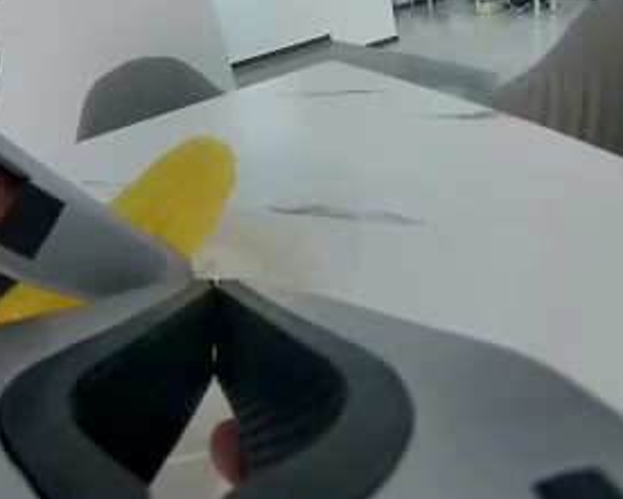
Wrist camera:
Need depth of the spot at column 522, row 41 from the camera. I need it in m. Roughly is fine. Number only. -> 3.10
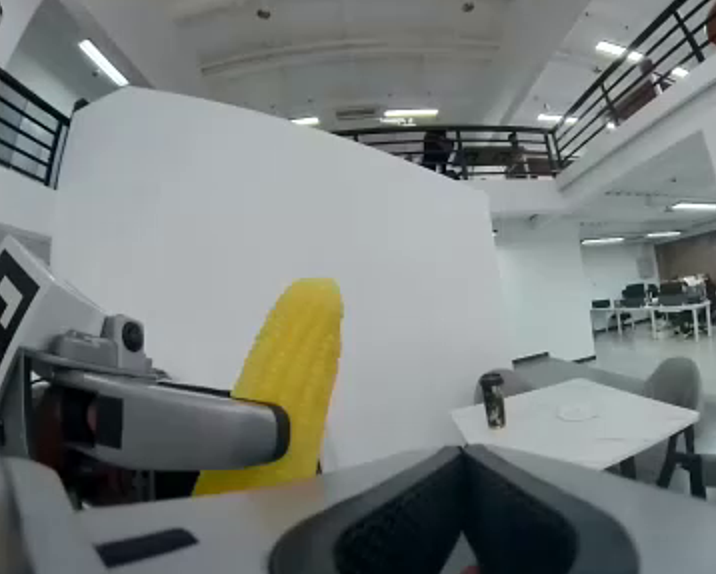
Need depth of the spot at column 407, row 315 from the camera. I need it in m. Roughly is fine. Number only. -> 1.95
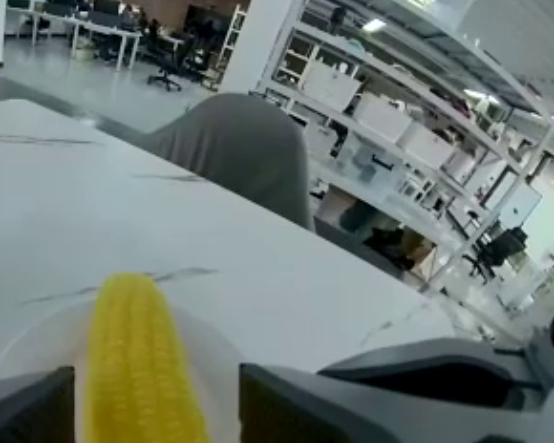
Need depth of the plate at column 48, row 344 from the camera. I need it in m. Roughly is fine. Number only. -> 0.11
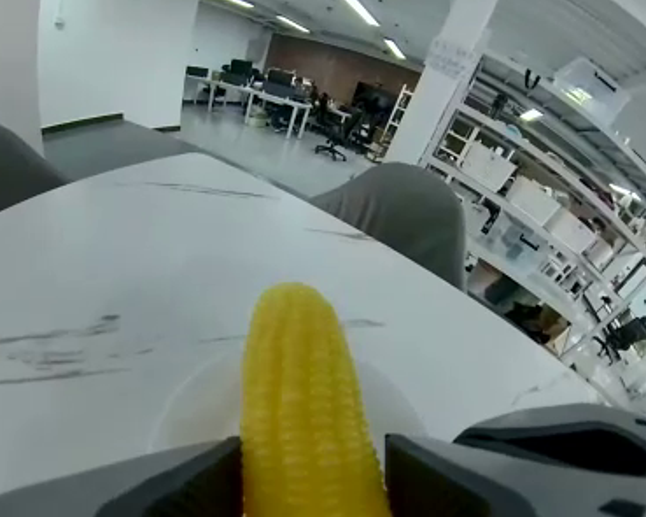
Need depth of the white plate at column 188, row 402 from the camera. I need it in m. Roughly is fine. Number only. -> 0.12
